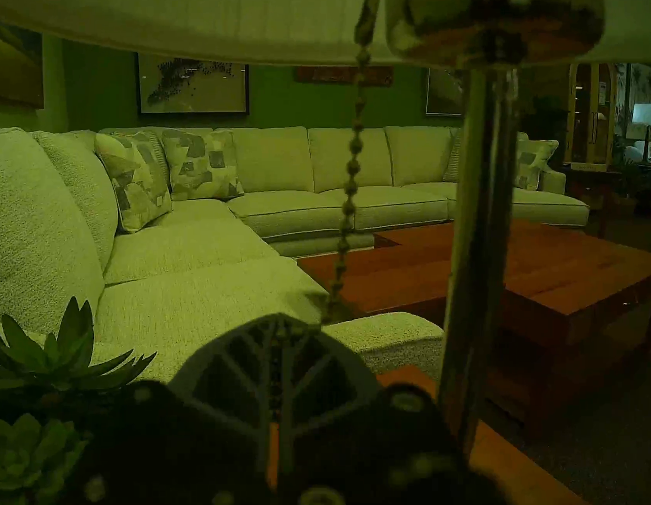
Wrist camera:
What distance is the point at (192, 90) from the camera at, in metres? 2.42
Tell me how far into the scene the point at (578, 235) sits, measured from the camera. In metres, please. 1.69
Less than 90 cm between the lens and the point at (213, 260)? no
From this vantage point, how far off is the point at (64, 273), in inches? 23
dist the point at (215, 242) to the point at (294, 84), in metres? 1.88
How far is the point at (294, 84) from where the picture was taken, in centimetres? 273
